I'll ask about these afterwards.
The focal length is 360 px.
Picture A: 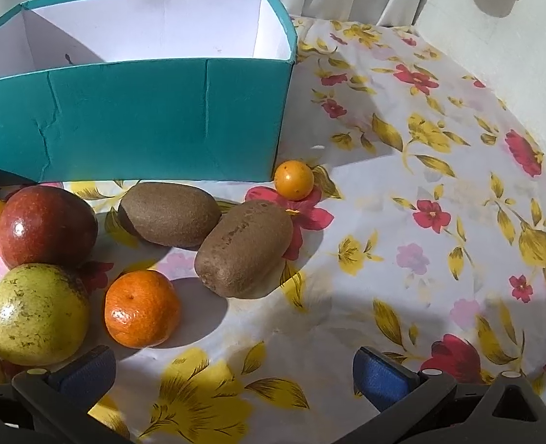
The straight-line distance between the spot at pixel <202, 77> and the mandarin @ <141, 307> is 0.139 m.
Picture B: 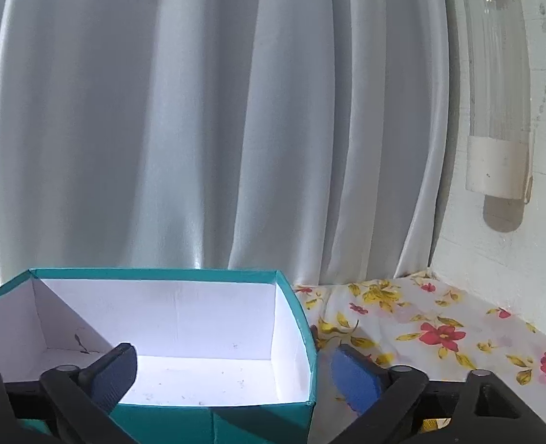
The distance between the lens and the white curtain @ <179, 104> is 0.439 m.
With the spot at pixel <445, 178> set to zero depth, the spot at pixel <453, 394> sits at -0.521 m.
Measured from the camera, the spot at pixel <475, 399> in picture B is 0.069 m away.
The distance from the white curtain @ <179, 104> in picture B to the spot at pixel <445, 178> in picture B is 0.456 m.
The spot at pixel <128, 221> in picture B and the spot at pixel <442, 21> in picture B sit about 0.597 m from each other.
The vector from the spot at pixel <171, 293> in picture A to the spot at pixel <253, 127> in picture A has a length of 0.125 m.
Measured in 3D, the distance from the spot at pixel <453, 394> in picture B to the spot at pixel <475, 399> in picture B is 0.008 m.
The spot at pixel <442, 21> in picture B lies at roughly 0.504 m from the camera.
